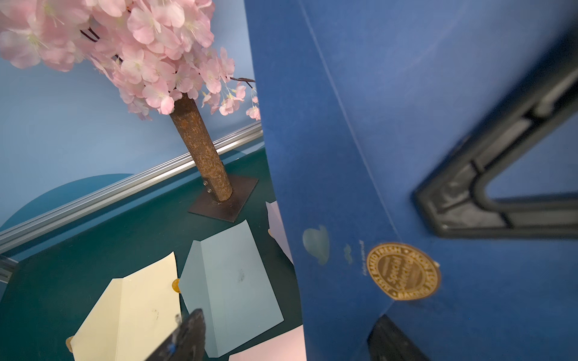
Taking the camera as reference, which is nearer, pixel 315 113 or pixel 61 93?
pixel 315 113

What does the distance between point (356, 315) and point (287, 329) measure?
10.68 inches

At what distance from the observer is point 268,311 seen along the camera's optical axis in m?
0.332

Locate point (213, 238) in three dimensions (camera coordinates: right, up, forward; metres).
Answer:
(-0.154, -0.085, 0.436)

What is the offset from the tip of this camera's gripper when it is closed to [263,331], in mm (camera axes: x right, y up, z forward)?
(-34, -145, 220)

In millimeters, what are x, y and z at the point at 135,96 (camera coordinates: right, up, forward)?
(-202, 127, 275)

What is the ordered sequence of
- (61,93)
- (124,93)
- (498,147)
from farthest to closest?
(61,93) > (124,93) > (498,147)

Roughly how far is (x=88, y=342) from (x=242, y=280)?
0.246 meters

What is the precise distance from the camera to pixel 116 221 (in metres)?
0.516

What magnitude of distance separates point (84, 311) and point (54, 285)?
0.409 ft

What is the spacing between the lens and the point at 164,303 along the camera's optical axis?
14.34 inches

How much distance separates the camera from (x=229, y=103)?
1.094 feet

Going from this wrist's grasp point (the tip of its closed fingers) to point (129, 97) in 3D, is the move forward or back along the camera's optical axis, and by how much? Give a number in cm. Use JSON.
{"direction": "forward", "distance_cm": 18.0}

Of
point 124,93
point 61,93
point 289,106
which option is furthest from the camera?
point 61,93

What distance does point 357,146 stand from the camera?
63 millimetres

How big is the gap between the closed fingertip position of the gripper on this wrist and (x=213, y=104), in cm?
33.1

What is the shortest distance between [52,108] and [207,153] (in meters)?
0.279

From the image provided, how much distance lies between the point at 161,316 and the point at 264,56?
42.4 centimetres

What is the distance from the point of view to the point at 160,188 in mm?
541

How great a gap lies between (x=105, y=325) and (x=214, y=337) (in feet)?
0.633

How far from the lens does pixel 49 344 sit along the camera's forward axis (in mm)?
354

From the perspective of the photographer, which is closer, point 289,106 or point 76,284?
point 289,106

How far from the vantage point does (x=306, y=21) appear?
58 millimetres

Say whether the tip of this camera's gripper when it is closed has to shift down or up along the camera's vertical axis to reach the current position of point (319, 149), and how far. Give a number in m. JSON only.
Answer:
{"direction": "up", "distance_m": 0.065}

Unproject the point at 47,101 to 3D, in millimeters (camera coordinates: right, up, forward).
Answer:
(-423, 160, 361)

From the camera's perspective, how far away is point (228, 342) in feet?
1.025

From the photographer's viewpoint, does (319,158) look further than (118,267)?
No
